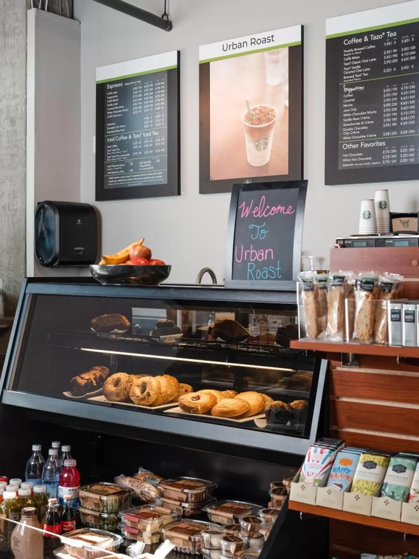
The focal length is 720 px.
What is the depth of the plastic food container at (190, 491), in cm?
234.0
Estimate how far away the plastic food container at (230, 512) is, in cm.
220.3
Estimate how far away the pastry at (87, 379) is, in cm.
245.5
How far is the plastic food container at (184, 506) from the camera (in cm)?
228.1
